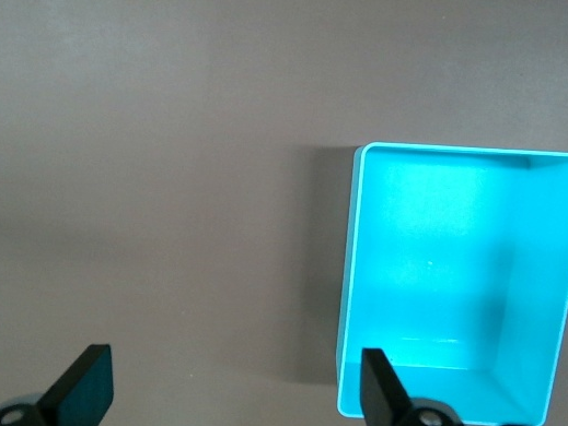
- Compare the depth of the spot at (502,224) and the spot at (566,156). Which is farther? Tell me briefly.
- Looks like the spot at (502,224).
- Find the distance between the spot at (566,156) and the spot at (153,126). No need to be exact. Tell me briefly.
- My estimate is 18 in.
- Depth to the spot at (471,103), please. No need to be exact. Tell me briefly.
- It's 21 in away.
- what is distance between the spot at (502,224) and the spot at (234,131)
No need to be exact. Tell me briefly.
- Roughly 14 in in a straight line.
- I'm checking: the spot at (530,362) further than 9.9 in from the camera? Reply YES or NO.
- YES.
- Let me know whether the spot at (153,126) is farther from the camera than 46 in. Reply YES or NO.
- NO.
